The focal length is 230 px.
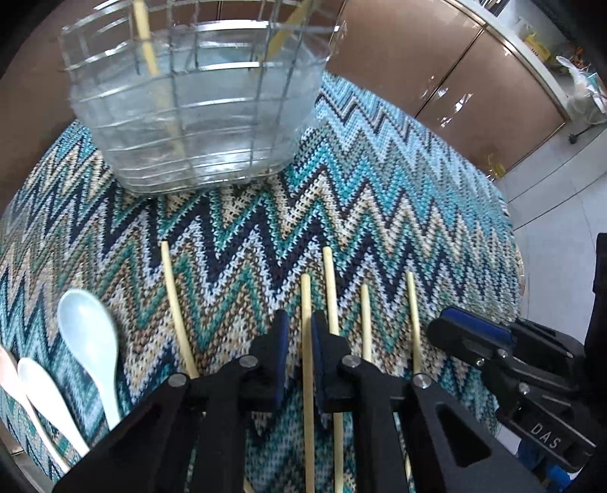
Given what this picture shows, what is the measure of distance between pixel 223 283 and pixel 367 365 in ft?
0.294

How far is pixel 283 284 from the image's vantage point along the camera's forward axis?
0.449 ft

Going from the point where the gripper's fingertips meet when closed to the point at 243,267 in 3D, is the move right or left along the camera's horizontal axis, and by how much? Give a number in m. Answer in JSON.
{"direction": "left", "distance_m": 0.033}

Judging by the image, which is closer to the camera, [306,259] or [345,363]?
[345,363]

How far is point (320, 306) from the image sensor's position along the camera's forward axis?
0.137m

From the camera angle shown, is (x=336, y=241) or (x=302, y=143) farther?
(x=302, y=143)

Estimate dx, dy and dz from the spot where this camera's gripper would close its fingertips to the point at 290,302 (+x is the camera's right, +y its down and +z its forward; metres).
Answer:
(-0.006, -0.007, 0.004)

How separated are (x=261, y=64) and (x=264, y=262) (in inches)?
4.20

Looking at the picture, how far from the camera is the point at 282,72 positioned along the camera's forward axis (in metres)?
0.076

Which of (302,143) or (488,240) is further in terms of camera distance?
(488,240)

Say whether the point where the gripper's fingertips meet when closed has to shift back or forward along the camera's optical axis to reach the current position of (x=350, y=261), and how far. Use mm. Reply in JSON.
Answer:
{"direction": "forward", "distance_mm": 22}

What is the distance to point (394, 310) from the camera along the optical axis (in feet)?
0.488

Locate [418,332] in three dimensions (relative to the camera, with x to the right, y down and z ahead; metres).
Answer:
(0.084, 0.055, 0.145)

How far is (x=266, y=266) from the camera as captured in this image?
0.452 feet

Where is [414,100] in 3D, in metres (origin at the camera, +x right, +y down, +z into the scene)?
(0.435, -0.588, 0.663)

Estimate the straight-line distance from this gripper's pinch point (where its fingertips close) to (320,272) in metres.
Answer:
0.031

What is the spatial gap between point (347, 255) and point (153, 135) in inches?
5.34

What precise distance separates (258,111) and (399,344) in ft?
0.535

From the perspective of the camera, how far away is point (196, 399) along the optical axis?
0.062 meters

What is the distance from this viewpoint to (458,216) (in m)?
0.200

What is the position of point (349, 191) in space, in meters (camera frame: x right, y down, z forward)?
(0.038, -0.049, 0.172)

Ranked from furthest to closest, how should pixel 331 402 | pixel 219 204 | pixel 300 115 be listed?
pixel 219 204 → pixel 300 115 → pixel 331 402

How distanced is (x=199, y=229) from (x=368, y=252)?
114 mm

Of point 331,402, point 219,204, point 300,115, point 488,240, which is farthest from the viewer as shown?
point 488,240

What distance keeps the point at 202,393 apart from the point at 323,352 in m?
0.049

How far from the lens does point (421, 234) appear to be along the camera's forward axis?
177 mm

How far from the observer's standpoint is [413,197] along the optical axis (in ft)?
0.622
